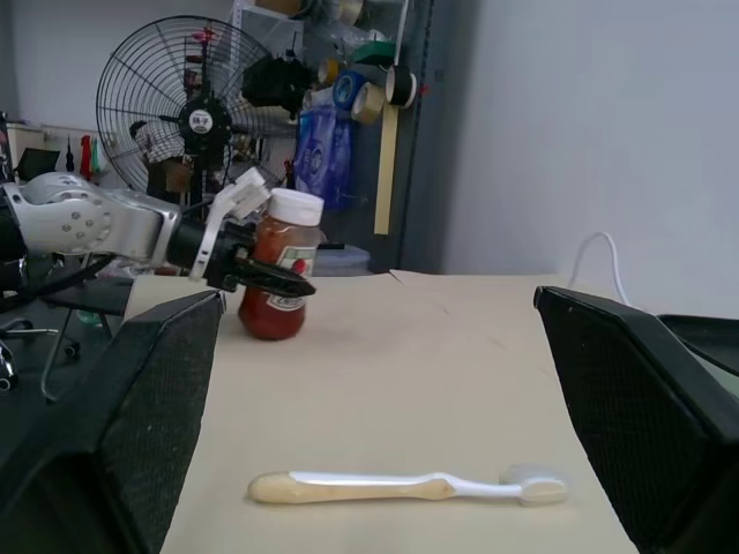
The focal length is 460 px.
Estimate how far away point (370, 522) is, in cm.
23.4
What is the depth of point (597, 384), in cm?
7.7
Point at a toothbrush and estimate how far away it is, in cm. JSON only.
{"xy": [532, 485], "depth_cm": 27.0}
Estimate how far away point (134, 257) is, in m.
0.377
